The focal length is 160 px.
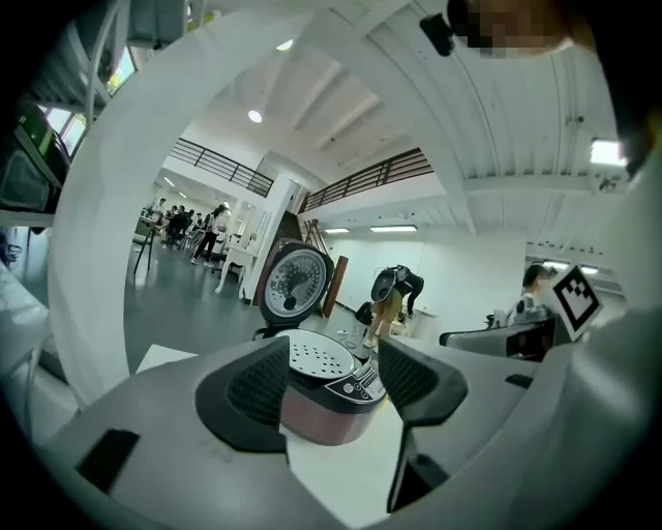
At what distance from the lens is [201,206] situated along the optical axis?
409.2 centimetres

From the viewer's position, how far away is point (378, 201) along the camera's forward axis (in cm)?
285.4

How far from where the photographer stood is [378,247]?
402.2 cm

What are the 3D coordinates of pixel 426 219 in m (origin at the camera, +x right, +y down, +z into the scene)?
(1.962, -0.937, 2.984)

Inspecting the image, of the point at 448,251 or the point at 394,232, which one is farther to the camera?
the point at 394,232

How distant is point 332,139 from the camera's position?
4596 mm

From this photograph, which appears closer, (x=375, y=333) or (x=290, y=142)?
(x=375, y=333)

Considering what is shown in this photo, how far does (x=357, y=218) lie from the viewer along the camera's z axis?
4062 millimetres

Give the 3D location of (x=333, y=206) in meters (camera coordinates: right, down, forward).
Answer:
(-0.032, -1.576, 4.129)

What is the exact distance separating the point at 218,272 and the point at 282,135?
5323 millimetres

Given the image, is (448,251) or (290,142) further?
(290,142)

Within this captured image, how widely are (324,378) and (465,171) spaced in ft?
8.067

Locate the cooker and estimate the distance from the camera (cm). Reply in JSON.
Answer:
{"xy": [326, 392], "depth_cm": 22.9}

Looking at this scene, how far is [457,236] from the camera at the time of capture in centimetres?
258.8

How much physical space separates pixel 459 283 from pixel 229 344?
351.2cm

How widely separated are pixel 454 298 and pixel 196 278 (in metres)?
4.640

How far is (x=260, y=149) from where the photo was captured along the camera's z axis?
4.615m

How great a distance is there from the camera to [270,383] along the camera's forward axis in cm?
6.5
